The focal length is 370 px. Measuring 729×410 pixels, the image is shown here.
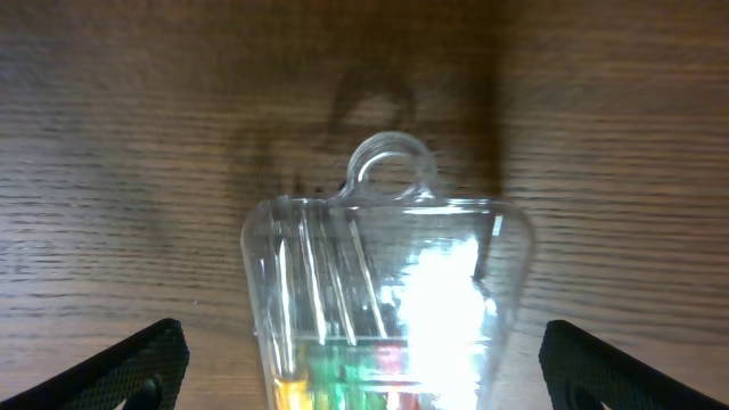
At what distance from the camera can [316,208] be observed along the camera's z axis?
0.10 metres

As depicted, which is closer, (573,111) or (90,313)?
(573,111)

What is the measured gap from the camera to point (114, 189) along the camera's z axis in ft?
0.33

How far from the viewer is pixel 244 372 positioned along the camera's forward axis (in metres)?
0.14

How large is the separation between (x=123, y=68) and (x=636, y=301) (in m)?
0.17

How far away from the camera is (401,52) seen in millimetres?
85

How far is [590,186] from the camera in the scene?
10.4 centimetres

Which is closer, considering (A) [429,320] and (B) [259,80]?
(B) [259,80]

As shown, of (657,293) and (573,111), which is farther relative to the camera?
(657,293)

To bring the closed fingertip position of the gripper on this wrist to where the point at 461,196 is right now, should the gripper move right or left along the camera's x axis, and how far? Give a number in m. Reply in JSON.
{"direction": "right", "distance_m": 0.028}

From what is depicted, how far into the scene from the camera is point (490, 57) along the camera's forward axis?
0.283 feet

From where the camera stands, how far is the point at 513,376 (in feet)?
0.47

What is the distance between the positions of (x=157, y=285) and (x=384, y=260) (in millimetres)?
72

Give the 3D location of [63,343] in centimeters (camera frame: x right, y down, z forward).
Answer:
(-10.4, 4.9, 12.8)

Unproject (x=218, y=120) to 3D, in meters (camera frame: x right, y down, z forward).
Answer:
(-0.036, -0.021, 0.092)

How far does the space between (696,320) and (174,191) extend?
0.588 feet

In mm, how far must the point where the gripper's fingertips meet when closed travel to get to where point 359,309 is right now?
23

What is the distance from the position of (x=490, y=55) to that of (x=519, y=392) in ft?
0.43

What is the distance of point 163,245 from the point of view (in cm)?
10.9

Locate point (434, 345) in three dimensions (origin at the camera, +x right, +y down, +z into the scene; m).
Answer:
(0.025, 0.049, 0.127)

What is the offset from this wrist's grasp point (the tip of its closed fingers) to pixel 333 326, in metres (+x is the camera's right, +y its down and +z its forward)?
(-0.009, 0.005, 0.024)

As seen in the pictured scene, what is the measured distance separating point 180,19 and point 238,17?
13 mm

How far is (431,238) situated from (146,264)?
87mm

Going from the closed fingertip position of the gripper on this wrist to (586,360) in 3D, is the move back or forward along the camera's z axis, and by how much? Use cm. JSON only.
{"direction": "back", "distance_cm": 1.8}

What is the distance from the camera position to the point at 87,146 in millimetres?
94
